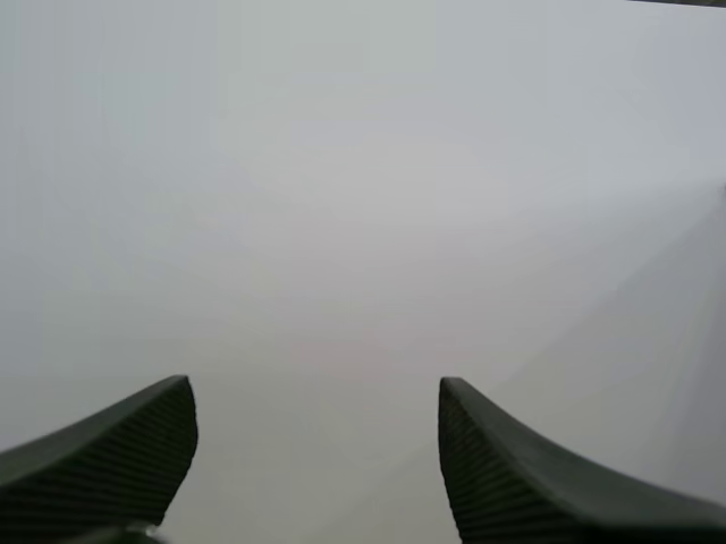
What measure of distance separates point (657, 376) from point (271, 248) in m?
0.34

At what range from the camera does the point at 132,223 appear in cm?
31.2

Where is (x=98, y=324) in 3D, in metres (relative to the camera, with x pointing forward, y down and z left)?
(0.312, 0.035, 0.192)

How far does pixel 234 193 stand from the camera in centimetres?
32.1

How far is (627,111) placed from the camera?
35.7 cm

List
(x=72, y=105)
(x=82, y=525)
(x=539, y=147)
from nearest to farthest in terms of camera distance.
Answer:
(x=82, y=525) < (x=72, y=105) < (x=539, y=147)

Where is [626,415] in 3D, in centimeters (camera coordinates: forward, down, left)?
(36.5, 11.7, -21.9)

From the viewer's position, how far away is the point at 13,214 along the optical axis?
30.0 cm

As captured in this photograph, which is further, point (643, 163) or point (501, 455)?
point (643, 163)

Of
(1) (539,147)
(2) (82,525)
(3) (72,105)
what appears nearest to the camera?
(2) (82,525)

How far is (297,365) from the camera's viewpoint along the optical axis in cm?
33.2

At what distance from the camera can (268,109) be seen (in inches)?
12.65

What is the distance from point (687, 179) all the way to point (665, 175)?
0.84 inches

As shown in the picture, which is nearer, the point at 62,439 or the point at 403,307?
the point at 62,439

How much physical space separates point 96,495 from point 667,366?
42.2 centimetres

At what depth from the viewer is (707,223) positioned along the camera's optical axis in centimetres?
36.8

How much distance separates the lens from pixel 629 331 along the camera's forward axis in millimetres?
363

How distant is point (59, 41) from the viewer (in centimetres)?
29.8

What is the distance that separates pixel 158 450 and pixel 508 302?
0.30 m

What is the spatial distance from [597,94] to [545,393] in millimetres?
247

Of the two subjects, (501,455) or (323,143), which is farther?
(323,143)

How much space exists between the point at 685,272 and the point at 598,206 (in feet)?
0.32

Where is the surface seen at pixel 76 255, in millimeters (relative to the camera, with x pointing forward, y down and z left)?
(308, -15, 204)
